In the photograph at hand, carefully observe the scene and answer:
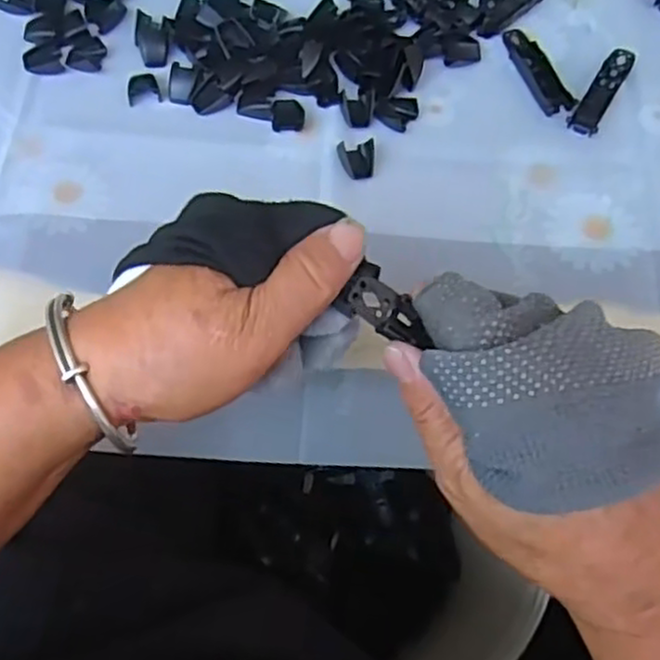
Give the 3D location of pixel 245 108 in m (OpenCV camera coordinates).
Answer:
(-0.050, -0.130, 0.423)

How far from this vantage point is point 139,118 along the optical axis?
16.52 inches

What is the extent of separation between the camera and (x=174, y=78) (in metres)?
0.425

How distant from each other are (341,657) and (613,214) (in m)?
0.281

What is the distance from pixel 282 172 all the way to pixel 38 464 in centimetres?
23.1

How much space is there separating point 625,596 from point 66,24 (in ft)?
1.382

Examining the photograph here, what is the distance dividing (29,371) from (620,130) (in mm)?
352

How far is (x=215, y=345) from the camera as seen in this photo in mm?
232

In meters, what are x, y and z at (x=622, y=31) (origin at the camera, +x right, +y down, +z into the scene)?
(0.177, -0.182, 0.457)

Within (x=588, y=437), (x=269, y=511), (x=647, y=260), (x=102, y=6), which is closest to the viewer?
(x=588, y=437)

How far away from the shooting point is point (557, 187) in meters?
0.412

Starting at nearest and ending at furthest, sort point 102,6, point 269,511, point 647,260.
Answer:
point 647,260 → point 102,6 → point 269,511

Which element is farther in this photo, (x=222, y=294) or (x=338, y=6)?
(x=338, y=6)

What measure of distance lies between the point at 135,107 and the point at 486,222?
21.4 centimetres

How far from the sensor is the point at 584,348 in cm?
24.0

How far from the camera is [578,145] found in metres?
0.423

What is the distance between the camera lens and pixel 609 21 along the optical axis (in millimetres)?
459

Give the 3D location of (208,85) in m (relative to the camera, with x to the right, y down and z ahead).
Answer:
(-0.072, -0.143, 0.421)

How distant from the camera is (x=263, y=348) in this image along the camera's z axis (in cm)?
23.7

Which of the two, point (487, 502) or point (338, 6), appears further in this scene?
point (338, 6)

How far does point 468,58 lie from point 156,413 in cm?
31.3

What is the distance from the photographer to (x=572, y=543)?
24.1 centimetres
